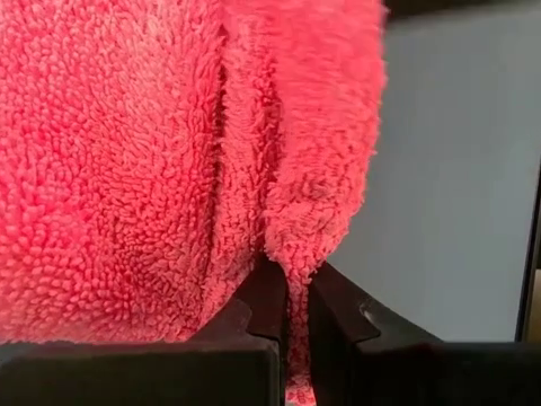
**Question:** Depth of the surface at <230, 266> from the viewer?
A. 10.7 centimetres
B. 6.1 centimetres
C. 18.7 centimetres
**Answer:** A

**Question:** Depth of the surface at <58, 226> from the viewer?
A. 3.1 centimetres
B. 9.0 centimetres
C. 15.3 centimetres
D. 5.3 centimetres
**Answer:** B

**Question:** Depth of the surface at <356, 49> from the viewer?
A. 9.3 centimetres
B. 6.6 centimetres
**Answer:** A

**Question:** Depth of the surface at <458, 150> from the viewer?
A. 20.1 centimetres
B. 43.6 centimetres
**Answer:** A

**Question:** Depth of the surface at <328, 222> from the viewer?
A. 9.4 centimetres
B. 5.7 centimetres
**Answer:** A

**Question:** Depth of the surface at <108, 341> from the viewer?
A. 9.9 centimetres
B. 4.7 centimetres
**Answer:** A

